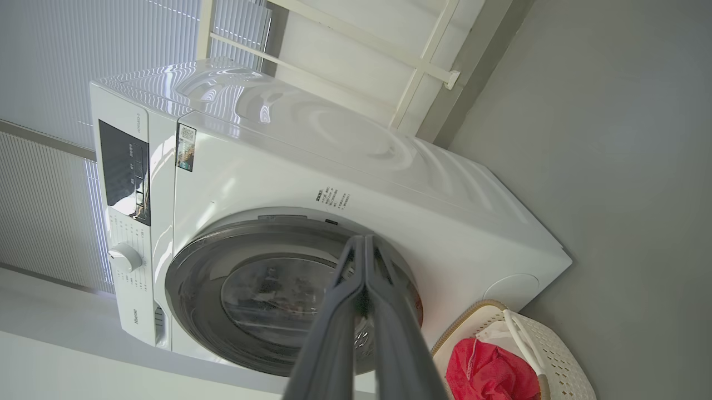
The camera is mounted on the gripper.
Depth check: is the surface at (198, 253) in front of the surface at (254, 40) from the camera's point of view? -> yes
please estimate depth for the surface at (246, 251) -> 42 cm
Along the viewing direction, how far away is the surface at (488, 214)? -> 48 cm
